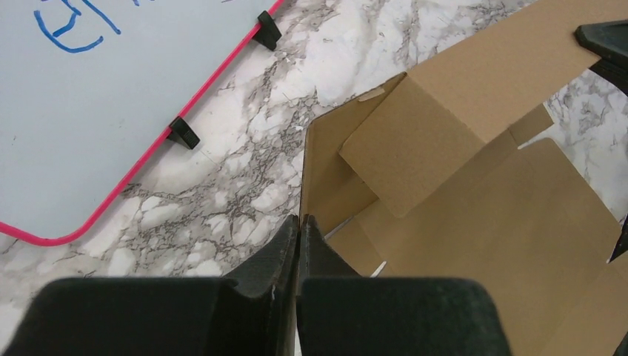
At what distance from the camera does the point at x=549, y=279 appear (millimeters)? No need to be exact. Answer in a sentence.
The distance between the lens and the point at x=549, y=279 is 374 mm.
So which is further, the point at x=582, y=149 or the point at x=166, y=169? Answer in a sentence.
Of the point at x=582, y=149 and the point at x=166, y=169, the camera is farther from the point at x=582, y=149.
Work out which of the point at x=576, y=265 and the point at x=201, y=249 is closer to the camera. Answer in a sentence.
Of the point at x=576, y=265 and the point at x=201, y=249, the shallower in depth is the point at x=201, y=249.
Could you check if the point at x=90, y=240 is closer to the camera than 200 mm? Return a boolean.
false
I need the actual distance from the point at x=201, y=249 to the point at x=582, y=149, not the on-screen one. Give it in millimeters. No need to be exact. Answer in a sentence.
The segment joining the point at x=201, y=249 and the point at x=582, y=149 has a length of 526 mm.
